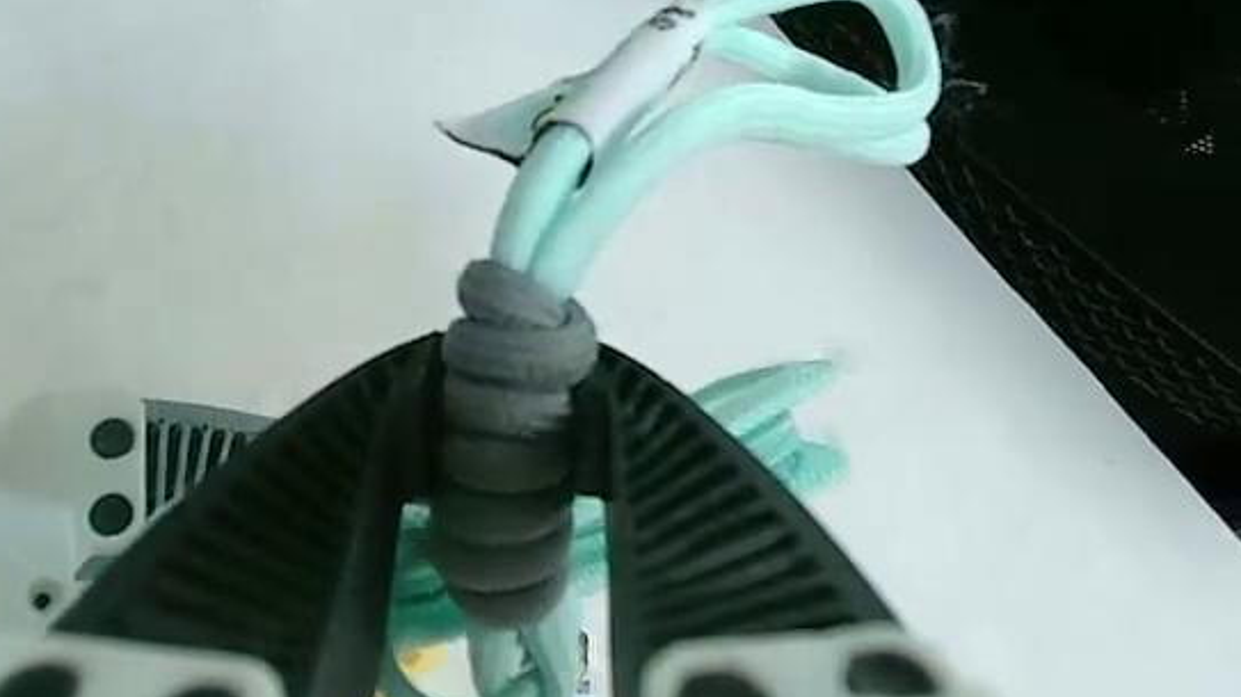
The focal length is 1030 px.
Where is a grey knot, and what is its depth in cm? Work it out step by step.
Location: (524, 343)
Edges: (444, 437), (571, 454)
Span in the image = sqrt((571 - 444)^2 + (454 - 437)^2) = 128 px
Actual span: about 1.6 cm
Distance = focal length * actual span / span in the image = 1030 * 1.6 / 128 = 12.9 cm
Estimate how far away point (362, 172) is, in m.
0.39
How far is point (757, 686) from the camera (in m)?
0.08
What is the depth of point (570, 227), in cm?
12.5
